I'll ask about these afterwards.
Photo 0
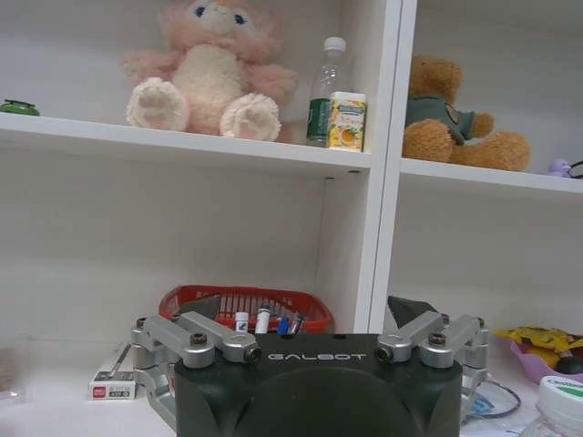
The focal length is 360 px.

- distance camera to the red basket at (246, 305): 25.4 inches
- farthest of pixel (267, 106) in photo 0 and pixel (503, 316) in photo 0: Pixel (503, 316) in photo 0
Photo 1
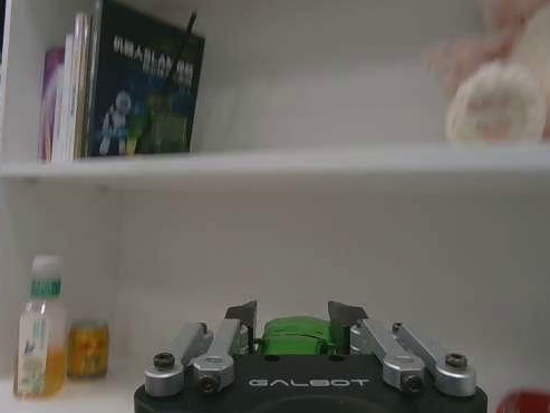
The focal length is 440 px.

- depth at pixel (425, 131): 22.1 inches
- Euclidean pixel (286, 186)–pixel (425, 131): 7.6 inches
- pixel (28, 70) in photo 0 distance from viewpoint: 23.2 inches
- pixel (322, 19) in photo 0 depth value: 25.3 inches
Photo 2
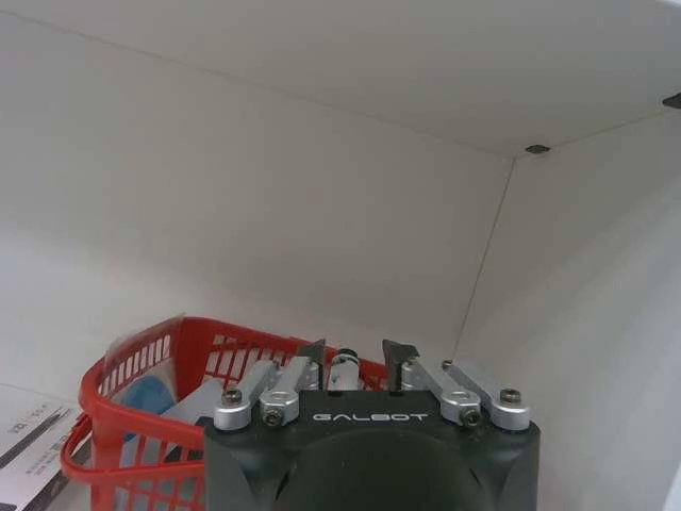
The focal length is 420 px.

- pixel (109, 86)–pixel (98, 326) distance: 8.7 inches
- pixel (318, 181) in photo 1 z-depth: 18.1 inches
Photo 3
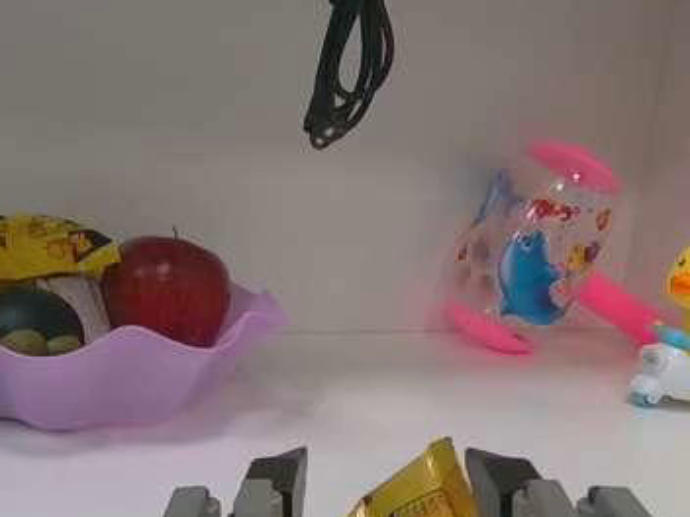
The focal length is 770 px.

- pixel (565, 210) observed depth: 23.1 inches
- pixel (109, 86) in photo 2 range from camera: 14.5 inches
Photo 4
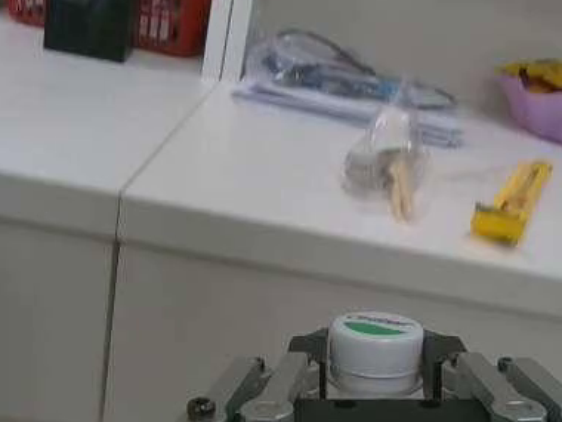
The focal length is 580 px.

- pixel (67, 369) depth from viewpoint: 13.0 inches
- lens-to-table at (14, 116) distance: 14.5 inches
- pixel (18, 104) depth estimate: 15.5 inches
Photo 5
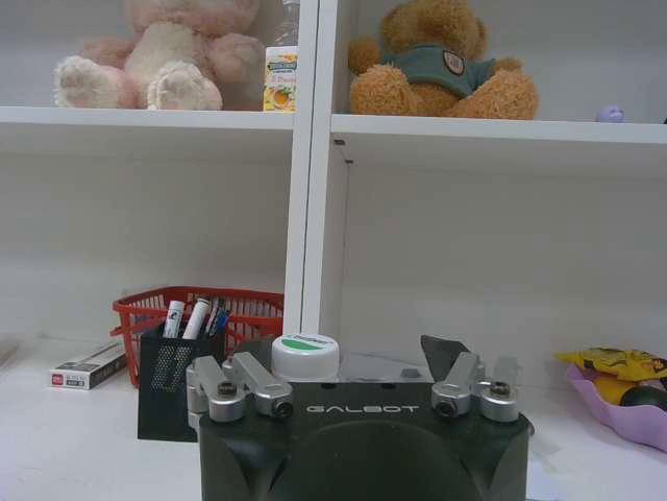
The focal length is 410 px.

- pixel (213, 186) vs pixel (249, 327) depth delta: 6.8 inches
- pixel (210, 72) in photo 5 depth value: 21.9 inches
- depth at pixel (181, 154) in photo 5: 24.3 inches
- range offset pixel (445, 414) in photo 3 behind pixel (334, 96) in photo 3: 4.5 inches
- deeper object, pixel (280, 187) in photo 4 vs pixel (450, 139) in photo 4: Pixel (450, 139) in photo 4
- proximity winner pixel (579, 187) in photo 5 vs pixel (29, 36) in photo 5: Pixel (579, 187) in photo 5
